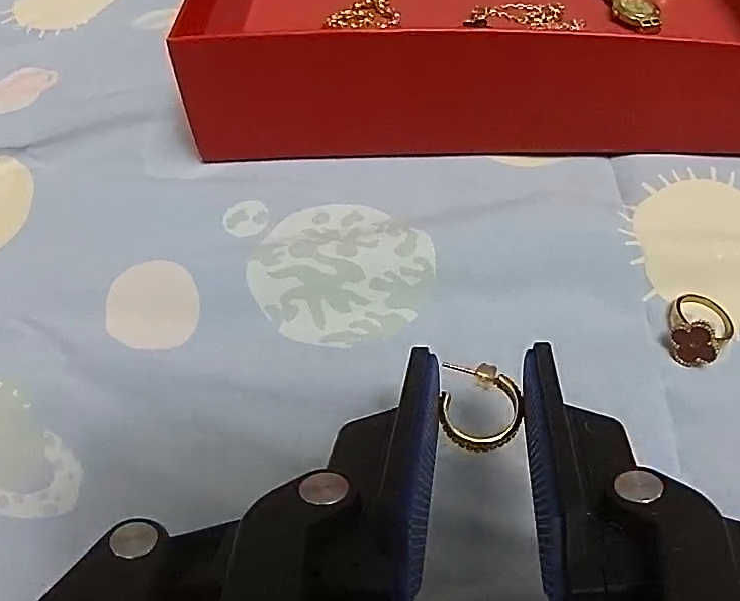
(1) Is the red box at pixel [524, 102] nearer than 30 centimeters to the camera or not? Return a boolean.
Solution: true
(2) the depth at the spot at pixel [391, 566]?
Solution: 7.6 centimeters
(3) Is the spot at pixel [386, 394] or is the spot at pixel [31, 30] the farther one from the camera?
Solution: the spot at pixel [31, 30]
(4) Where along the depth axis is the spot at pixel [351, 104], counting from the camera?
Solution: 18.0 centimeters
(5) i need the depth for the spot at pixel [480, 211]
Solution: 18.6 centimeters
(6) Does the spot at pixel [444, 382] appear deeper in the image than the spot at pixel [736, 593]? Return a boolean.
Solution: true
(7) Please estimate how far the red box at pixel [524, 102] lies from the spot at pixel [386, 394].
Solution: 9.6 centimeters
